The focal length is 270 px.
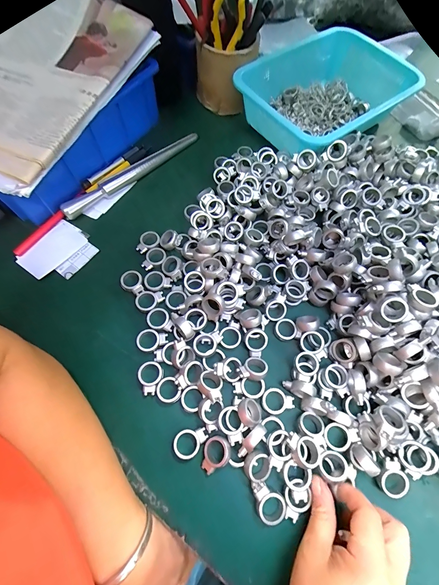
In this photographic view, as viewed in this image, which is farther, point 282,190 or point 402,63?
point 402,63

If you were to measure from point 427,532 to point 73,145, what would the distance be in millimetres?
559

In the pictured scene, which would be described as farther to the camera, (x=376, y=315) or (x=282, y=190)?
(x=282, y=190)

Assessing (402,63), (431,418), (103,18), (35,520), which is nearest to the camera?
(35,520)

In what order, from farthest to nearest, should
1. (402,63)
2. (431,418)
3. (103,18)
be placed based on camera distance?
(402,63), (103,18), (431,418)

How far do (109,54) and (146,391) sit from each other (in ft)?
1.402

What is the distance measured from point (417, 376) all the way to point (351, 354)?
0.060 m

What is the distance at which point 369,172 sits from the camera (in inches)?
14.90

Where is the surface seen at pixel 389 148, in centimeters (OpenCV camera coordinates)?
(23.7, -19.9, 36.9)

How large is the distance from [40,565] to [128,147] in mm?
489

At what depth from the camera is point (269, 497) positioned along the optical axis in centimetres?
25.3

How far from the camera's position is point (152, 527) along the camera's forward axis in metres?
0.238

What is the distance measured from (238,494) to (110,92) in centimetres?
48.6

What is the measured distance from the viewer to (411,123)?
47.0 cm

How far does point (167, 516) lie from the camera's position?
0.251 meters

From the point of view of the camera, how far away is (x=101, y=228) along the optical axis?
1.286 feet

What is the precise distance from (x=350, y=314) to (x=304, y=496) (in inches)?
7.48

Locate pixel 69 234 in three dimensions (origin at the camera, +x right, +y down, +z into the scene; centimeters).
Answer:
(-21.0, -8.1, 38.5)

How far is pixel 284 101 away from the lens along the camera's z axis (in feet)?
1.518

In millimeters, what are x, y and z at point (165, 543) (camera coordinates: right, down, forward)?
(-49, 226, 243)

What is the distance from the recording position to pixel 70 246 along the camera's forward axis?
1.229ft

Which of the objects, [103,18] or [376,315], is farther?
[103,18]

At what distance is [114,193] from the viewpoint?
0.413m
